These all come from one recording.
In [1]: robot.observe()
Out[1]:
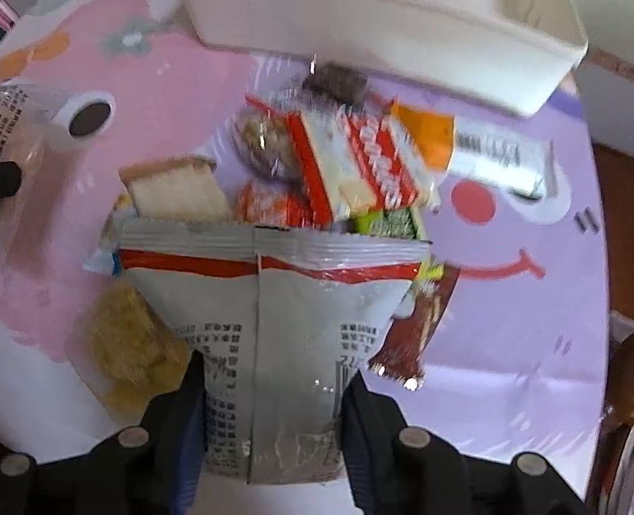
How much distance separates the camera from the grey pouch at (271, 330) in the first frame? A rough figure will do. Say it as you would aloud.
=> Nine centimetres
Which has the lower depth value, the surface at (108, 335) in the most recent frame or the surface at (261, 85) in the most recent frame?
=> The surface at (108, 335) in the most recent frame
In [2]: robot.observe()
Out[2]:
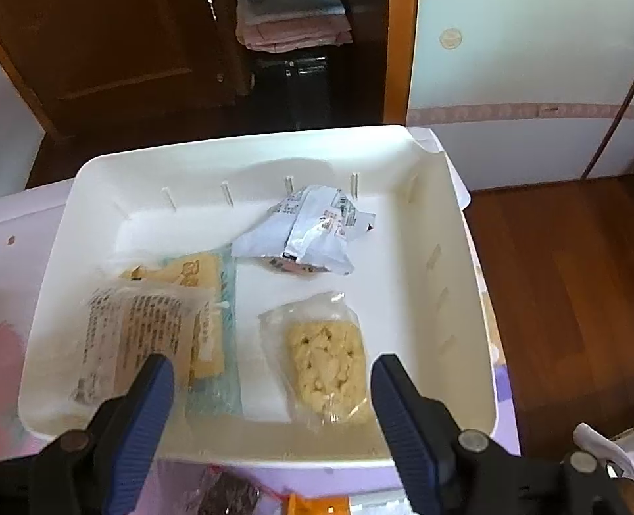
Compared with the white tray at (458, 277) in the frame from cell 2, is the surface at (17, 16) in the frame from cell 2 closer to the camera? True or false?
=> False
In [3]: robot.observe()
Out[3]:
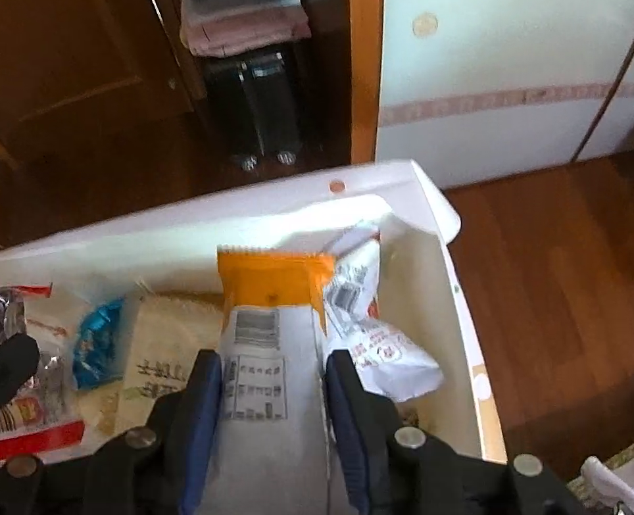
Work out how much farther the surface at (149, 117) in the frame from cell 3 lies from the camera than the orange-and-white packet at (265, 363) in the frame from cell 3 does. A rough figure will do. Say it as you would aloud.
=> One hundred fourteen centimetres
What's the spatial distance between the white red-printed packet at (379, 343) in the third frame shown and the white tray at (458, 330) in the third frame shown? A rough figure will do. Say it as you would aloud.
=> Four centimetres
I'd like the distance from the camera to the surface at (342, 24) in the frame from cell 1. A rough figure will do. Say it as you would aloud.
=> Twenty-five centimetres
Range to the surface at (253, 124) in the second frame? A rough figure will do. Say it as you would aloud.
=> One hundred thirty-six centimetres
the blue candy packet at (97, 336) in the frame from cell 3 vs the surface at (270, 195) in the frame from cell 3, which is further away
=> The surface at (270, 195) in the frame from cell 3
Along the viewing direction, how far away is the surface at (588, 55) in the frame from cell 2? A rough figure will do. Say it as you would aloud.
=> Seventy-two centimetres
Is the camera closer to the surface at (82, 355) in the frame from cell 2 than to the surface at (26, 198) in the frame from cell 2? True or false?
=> True
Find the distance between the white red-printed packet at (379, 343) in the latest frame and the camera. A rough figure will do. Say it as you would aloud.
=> Nineteen centimetres
